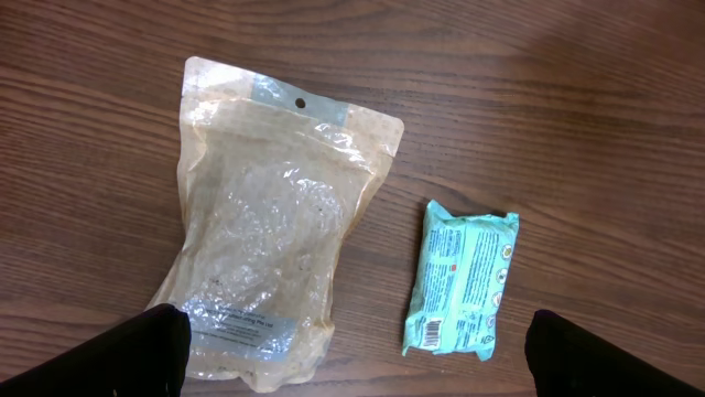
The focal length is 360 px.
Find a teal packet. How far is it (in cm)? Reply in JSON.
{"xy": [462, 280], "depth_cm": 28.0}
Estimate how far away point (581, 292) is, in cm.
32.2
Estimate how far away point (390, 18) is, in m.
0.28
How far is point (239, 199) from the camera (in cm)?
24.1
